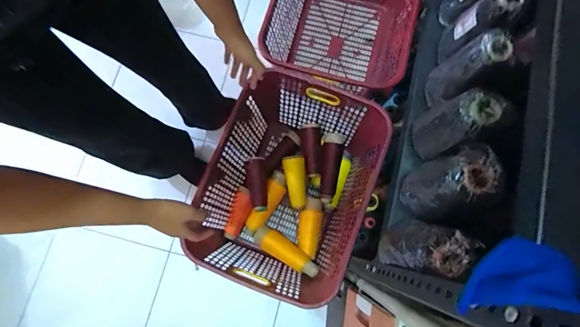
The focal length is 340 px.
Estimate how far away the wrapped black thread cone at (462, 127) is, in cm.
56.8
